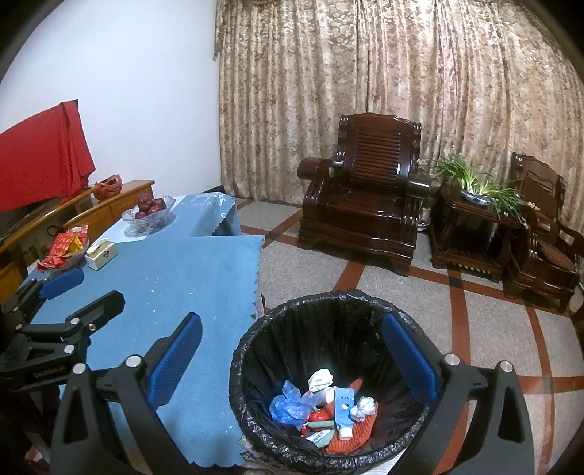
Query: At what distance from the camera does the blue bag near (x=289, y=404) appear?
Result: 15.1 inches
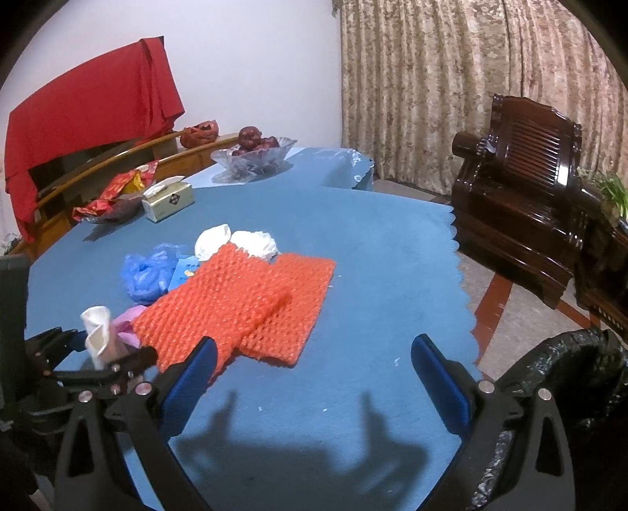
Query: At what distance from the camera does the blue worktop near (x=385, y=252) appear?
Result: 12.2 inches
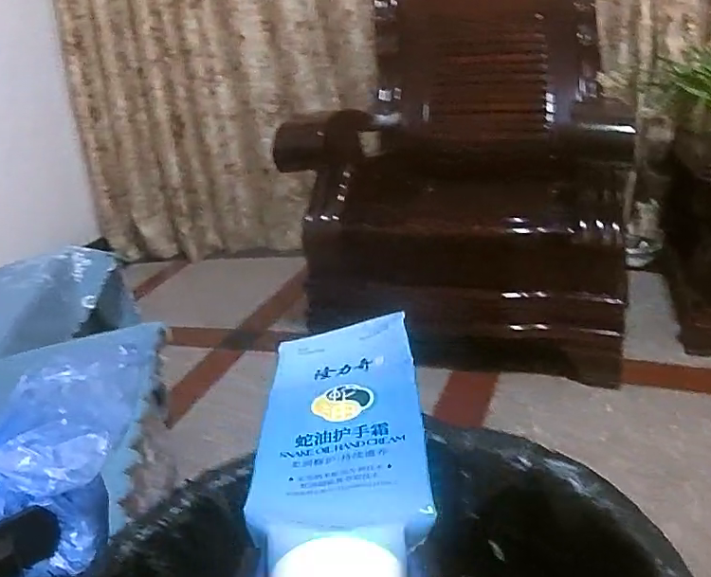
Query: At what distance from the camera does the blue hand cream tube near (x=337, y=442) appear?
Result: 5.7 inches
